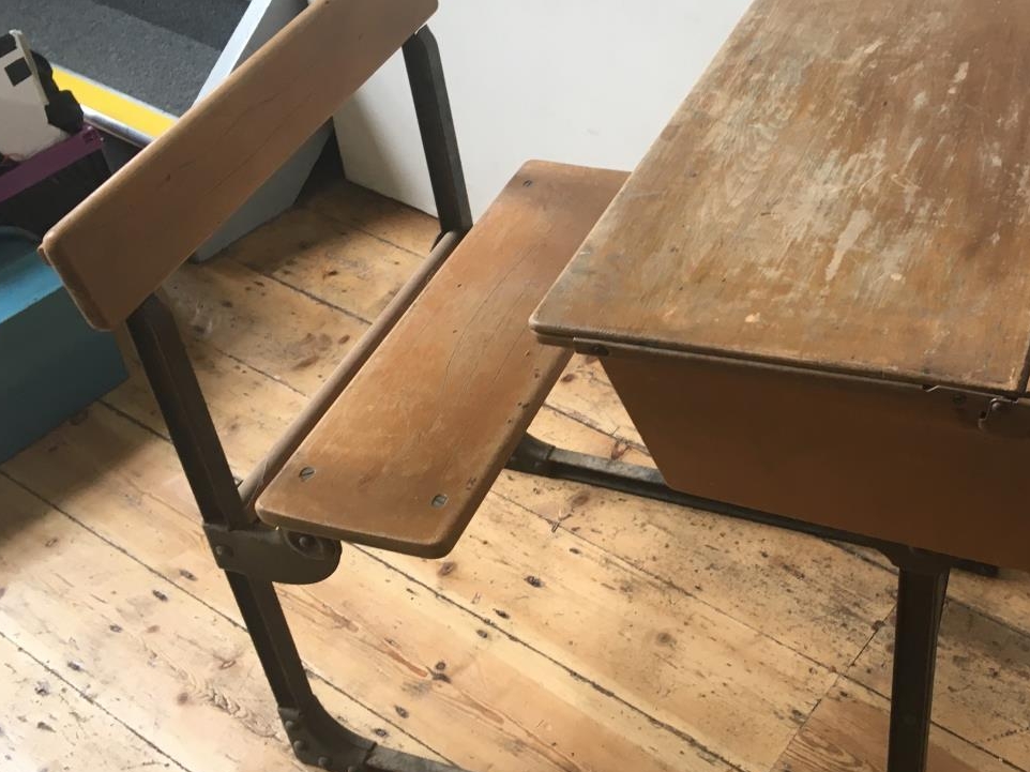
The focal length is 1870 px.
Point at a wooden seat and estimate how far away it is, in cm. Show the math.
Location: (445, 382)
Edge pixels: (339, 540), (587, 170)
Size in pixels = √((587 − 339)² + (540 − 170)²) = 445 px
Actual size ≈ 39.6 cm
Depth = focal length × actual size / size in pixels = 1870 × 39.6 / 445 = 166.4 cm
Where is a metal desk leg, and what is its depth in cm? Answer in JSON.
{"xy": [911, 727], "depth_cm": 154.1}
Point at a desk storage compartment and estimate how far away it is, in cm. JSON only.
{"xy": [892, 457], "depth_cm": 133.8}
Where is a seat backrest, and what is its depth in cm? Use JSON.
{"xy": [237, 135], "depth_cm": 156.4}
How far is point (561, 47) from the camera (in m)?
2.29
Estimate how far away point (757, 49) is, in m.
1.56
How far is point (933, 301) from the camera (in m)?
1.28
